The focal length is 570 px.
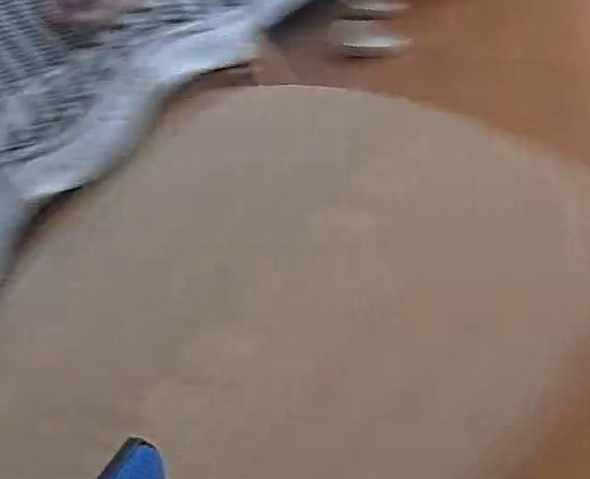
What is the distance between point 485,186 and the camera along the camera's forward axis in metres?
0.26

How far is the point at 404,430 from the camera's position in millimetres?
191

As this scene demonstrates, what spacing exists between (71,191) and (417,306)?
1.05 m

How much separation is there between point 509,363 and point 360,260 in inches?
3.84

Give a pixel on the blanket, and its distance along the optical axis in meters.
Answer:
[6, 127], 1.122 meters

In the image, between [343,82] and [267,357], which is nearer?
[267,357]

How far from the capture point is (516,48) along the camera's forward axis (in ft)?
3.98

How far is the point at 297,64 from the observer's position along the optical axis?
1.81m

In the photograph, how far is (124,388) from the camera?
0.29m

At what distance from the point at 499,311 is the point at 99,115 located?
1067 millimetres

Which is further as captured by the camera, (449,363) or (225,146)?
(225,146)

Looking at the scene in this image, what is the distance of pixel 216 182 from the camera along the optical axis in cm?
40.6

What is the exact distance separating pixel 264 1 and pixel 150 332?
1909 millimetres

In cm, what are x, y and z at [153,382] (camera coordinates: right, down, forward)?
(-7.6, 7.3, 28.5)

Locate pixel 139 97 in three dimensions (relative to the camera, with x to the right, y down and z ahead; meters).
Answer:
(-0.334, -0.300, 1.138)

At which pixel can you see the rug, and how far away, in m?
[300,283], 0.278 m

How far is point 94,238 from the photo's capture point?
18.35 inches

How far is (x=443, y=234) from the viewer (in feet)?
0.82

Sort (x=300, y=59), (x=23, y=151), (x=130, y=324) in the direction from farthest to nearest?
(x=300, y=59), (x=23, y=151), (x=130, y=324)
